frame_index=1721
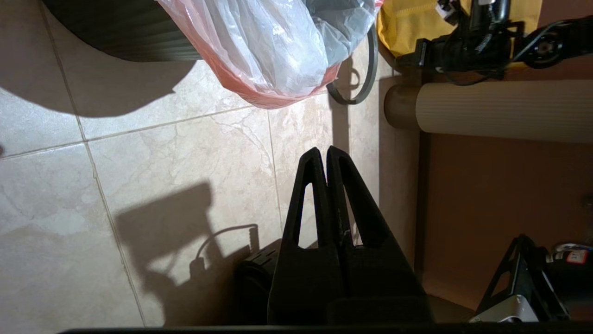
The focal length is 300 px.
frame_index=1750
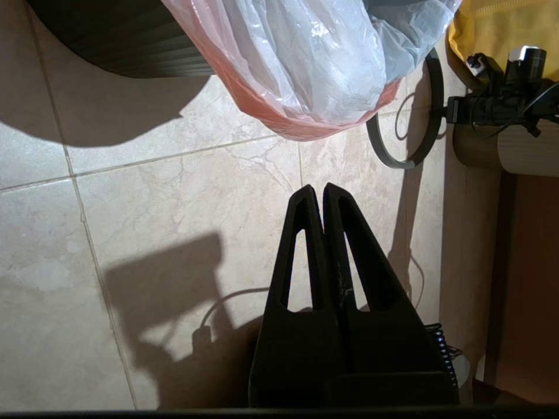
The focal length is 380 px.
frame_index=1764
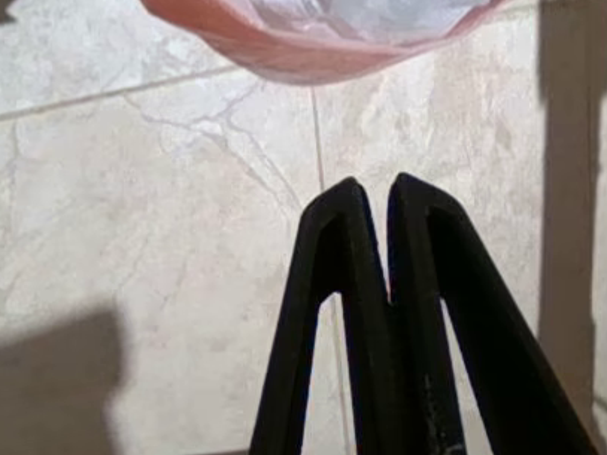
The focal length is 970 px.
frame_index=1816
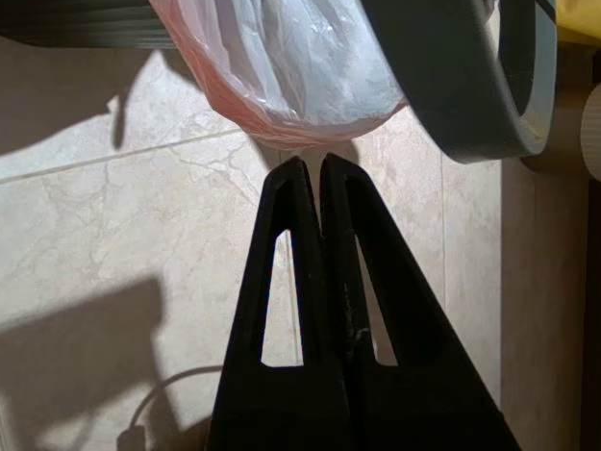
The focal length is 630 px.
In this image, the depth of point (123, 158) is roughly 18.6 inches.
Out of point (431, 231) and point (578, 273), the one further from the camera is point (578, 273).
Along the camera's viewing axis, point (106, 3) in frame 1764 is 18.2 inches out.
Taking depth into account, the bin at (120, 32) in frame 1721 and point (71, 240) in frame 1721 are 9.7 inches apart.
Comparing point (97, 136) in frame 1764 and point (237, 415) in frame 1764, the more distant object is point (237, 415) in frame 1764.
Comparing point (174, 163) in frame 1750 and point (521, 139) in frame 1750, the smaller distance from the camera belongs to point (174, 163) in frame 1750.
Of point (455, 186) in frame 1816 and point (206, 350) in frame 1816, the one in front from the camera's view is point (206, 350) in frame 1816.
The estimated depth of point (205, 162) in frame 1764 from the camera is 20.3 inches.
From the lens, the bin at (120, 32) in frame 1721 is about 11.7 inches away.
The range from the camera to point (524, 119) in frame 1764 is 28.0 inches.
